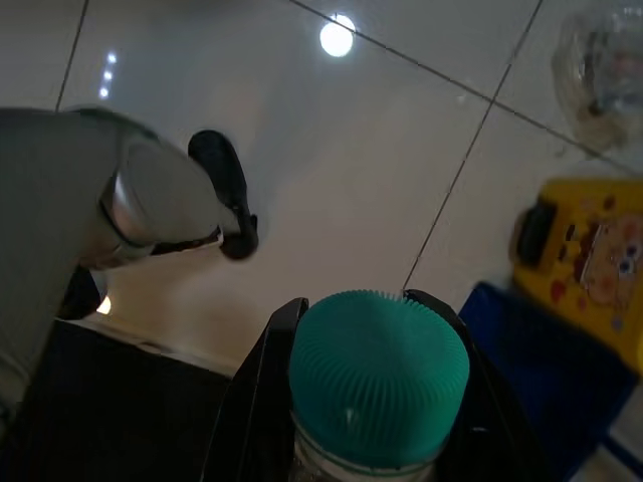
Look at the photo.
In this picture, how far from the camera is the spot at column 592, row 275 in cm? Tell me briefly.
Somewhere near 50.2 cm.
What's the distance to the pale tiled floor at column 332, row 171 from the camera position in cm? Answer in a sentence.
That's 60.1 cm.
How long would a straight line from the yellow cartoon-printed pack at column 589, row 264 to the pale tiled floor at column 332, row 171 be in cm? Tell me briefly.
35.9 cm or so.
